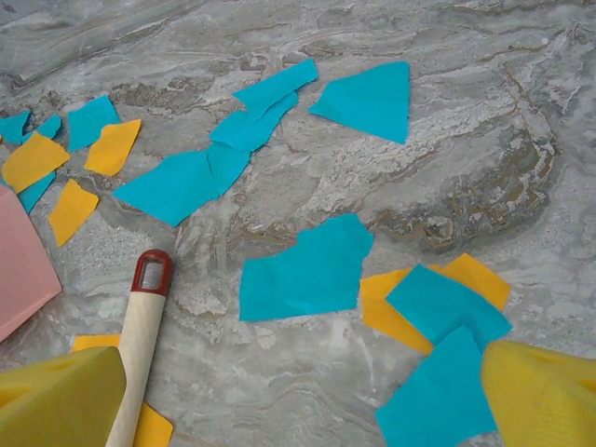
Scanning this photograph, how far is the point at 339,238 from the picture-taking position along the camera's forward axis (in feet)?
0.779

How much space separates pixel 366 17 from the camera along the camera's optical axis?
30.7 centimetres

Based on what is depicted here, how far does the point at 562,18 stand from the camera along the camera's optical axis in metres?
0.254

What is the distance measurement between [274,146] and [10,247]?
0.252 meters

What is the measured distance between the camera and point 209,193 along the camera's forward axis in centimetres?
28.1

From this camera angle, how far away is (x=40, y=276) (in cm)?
29.7

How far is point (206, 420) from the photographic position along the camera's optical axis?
0.714ft

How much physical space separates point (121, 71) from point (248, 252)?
10.32 inches

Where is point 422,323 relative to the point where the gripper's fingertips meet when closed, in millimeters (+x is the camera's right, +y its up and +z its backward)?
(67, -20, -108)

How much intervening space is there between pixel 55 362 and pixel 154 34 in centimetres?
39.1

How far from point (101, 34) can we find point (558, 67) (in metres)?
0.449

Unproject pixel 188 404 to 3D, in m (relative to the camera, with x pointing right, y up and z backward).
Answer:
(-0.069, -0.112, -0.224)

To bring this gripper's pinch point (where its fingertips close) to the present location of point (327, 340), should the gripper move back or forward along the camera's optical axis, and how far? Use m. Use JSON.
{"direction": "forward", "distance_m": 0.122}

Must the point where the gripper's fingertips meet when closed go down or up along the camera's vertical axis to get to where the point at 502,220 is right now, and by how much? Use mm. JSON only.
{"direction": "up", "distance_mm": 38}

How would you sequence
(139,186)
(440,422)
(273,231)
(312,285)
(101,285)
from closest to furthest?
(440,422) < (312,285) < (273,231) < (101,285) < (139,186)

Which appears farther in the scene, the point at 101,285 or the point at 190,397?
the point at 101,285

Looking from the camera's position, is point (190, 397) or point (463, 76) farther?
point (463, 76)

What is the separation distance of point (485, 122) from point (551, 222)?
0.254 ft

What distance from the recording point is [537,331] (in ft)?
0.616

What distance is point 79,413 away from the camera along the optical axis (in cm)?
7.7

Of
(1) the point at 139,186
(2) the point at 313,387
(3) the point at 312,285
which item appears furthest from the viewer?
(1) the point at 139,186

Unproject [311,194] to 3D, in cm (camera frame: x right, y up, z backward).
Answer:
(0.9, 2.1, -25.6)

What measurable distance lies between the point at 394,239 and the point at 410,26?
0.182 m

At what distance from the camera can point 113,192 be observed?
31.1 cm

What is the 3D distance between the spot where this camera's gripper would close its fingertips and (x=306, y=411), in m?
0.131

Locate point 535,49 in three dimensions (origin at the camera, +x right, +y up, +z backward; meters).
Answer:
(0.164, 0.121, -0.250)

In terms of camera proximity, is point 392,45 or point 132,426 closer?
point 132,426
